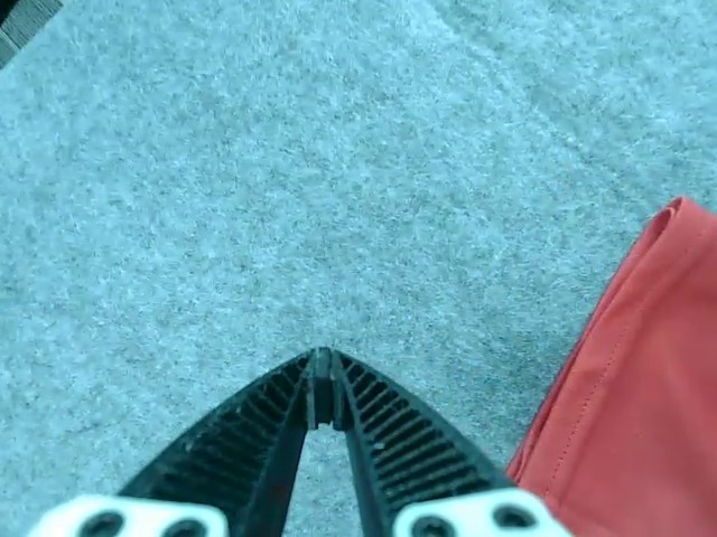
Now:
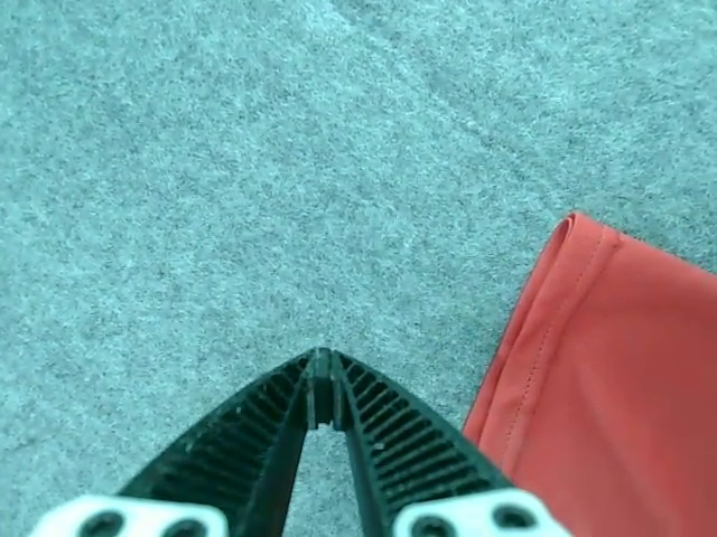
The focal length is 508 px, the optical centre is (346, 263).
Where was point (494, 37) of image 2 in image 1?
[601, 54]
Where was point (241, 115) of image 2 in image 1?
[336, 115]
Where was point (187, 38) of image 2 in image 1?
[288, 35]
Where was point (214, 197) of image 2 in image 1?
[303, 194]
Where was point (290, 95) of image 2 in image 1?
[388, 98]
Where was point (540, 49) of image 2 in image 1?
[648, 70]
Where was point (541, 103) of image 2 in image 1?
[646, 124]
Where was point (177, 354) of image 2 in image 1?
[252, 349]
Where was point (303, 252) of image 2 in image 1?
[388, 256]
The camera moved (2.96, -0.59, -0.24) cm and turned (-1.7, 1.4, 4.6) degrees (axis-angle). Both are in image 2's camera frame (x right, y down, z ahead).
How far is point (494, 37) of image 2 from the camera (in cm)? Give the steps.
Same point in image 1: (601, 54)
Lens distortion: small
Without the rotation = (601, 54) rotated by (1.7, -1.4, -4.6) degrees = (571, 19)
Shift in x = 571 - 494 = 77 px
Pixels from centre = 571 - 346 = 225 px
Depth = (focal length * move right - pixels from centre * move ahead) / shift = (508 * 2.96 - 225 * (-0.24)) / 77 = (1503.68 - (-54)) / 77 = 1557.68 / 77 = 20.2 cm
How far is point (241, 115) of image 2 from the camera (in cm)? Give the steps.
Same point in image 1: (336, 115)
Lens distortion: small
Without the rotation = (336, 115) rotated by (1.7, -1.4, -4.6) degrees = (311, 100)
Shift in x = 311 - 241 = 70 px
Pixels from centre = 311 - 346 = -35 px
Depth = (focal length * move right - pixels from centre * move ahead) / shift = (508 * 2.96 - (-35) * (-0.24)) / 70 = (1503.68 - 8.4) / 70 = 1495.28 / 70 = 21.4 cm
